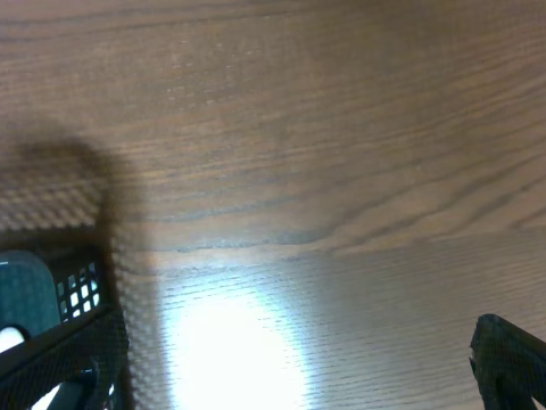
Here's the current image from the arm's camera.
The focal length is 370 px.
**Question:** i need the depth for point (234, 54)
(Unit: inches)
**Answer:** Close to 11.1in.

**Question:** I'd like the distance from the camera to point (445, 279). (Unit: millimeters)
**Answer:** That's 296mm.

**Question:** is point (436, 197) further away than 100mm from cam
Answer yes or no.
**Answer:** yes

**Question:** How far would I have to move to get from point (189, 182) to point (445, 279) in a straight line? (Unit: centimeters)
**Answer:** About 22.3cm apart.

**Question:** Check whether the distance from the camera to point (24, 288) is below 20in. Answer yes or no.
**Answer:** yes

